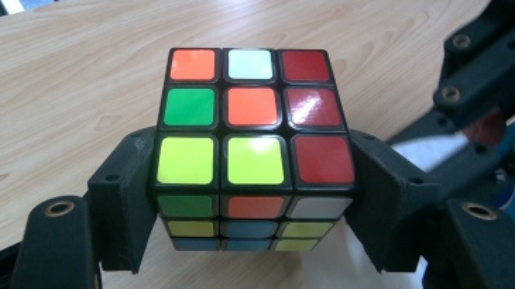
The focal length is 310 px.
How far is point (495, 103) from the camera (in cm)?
10.6
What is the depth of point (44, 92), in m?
0.250
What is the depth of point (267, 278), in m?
0.172
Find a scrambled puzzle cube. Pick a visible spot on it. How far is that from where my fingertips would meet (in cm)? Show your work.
Where the fingertips would meet: at (246, 160), depth ≈ 11.4 cm
Scrambled puzzle cube: at (251, 178), depth ≈ 7.2 cm
Ahead = object depth − fingertip depth = 7.2 − 11.4 = -4.2 cm
Right of the fingertips ≈ -0.2 cm
Down from the fingertips ≈ 0.2 cm
Straight-line distance = √(ahead² + right² + down²) = √((-4.2)² + (-0.2)² + 0.2²) = 4.2 cm
